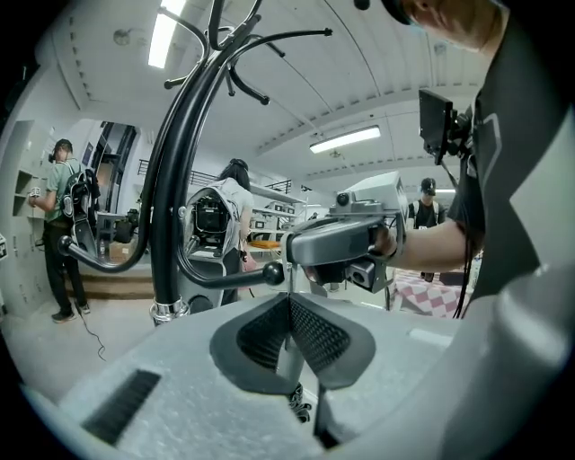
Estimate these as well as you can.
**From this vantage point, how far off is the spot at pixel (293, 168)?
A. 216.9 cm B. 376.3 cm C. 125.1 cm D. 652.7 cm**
B

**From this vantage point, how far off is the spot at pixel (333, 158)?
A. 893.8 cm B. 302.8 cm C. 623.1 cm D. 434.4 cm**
B

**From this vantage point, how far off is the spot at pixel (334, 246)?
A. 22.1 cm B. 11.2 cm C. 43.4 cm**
B

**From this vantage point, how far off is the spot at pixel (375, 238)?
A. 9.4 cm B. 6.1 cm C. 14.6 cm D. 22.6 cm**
C

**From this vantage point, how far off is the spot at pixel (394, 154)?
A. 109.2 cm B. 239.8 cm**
B

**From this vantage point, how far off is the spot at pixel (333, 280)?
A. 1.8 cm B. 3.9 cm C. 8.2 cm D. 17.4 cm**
D

